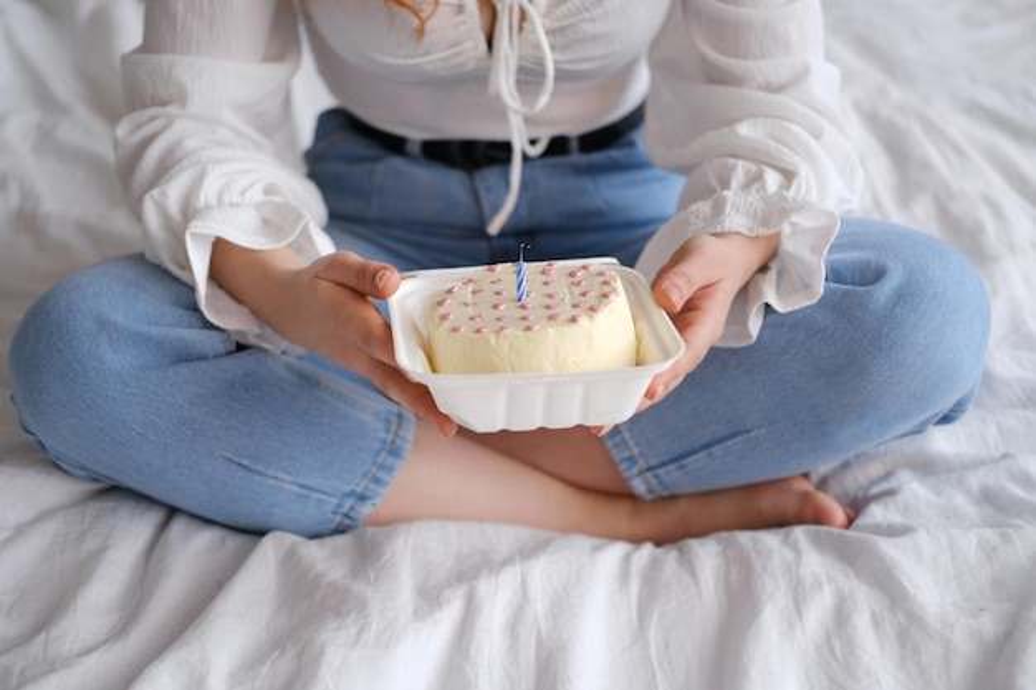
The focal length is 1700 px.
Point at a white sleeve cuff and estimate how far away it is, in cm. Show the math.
Pixel: (777, 275)
Edges: (652, 239), (823, 262)
Span in pixels = √((823 − 652)² + (262 − 239)²) = 173 px
True span ≈ 10.8 cm
Depth = focal length × true span / span in pixels = 1700 × 10.8 / 173 = 106.1 cm
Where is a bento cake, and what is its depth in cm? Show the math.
Pixel: (532, 323)
Edges: (429, 326), (631, 316)
Span in pixels = √((631 − 429)² + (326 − 316)²) = 202 px
True span ≈ 10.8 cm
Depth = focal length × true span / span in pixels = 1700 × 10.8 / 202 = 90.9 cm
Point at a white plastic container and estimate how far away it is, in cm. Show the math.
Pixel: (532, 388)
Edges: (396, 354), (667, 368)
Span in pixels = √((667 − 396)² + (368 − 354)²) = 271 px
True span ≈ 14.4 cm
Depth = focal length × true span / span in pixels = 1700 × 14.4 / 271 = 90.3 cm
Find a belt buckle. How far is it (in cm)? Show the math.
Pixel: (479, 153)
Edges: (449, 154), (510, 153)
Span in pixels = √((510 − 449)² + (154 − 153)²) = 61 px
True span ≈ 4.4 cm
Depth = focal length × true span / span in pixels = 1700 × 4.4 / 61 = 122.6 cm
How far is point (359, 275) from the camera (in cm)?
97.0
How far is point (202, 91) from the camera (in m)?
1.164
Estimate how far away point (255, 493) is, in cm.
107.4
